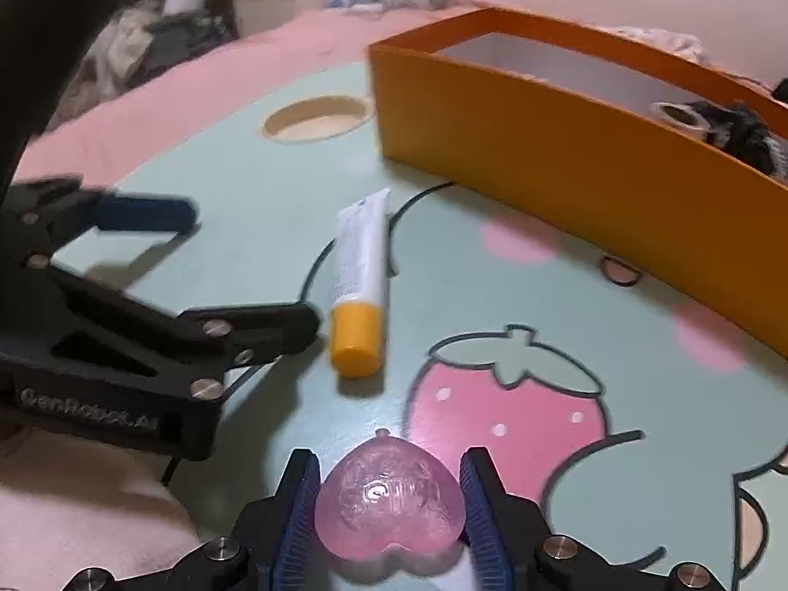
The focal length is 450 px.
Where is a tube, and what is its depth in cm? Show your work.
Location: (361, 237)
Opposite edges: (336, 282), (386, 284)
Size in pixels = √((386 - 336)² + (284 - 282)²) = 50 px
Physical size ≈ 1.8 cm
Distance = focal length · physical size / size in pixels = 450 · 1.8 / 50 = 16.2 cm
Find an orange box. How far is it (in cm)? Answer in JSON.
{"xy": [570, 148], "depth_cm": 15.7}
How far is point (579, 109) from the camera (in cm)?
14.1
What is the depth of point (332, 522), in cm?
10.9
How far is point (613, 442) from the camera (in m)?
0.13
